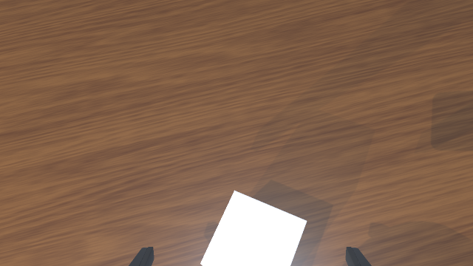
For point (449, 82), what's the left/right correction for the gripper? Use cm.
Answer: 12.4 right
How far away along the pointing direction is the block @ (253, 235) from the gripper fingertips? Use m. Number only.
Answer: 0.008
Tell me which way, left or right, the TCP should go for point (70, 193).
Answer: left
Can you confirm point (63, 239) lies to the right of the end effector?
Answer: no
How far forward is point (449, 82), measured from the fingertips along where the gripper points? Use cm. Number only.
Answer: 9.9
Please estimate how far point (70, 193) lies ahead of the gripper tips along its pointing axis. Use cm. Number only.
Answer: 5.7
